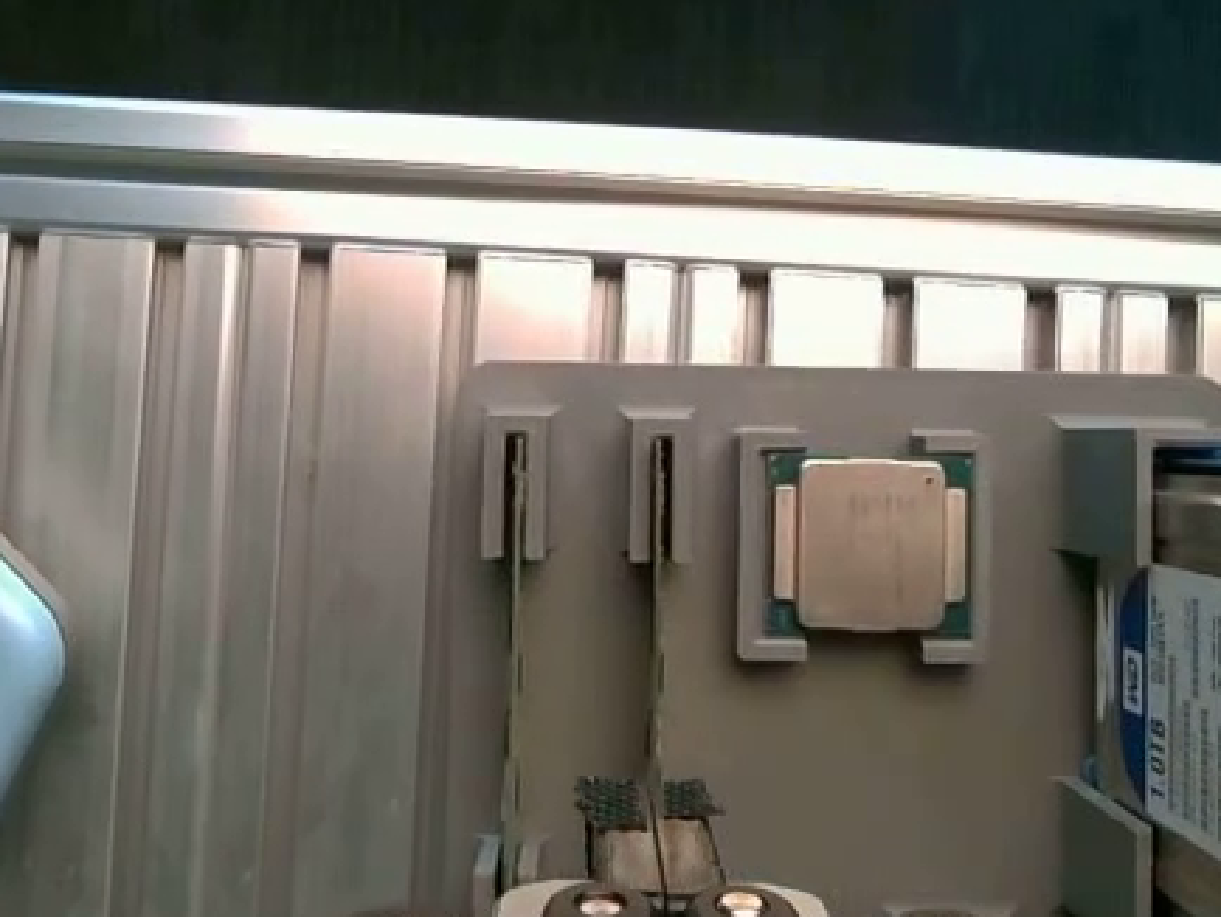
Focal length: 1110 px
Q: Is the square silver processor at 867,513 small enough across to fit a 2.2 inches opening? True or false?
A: true
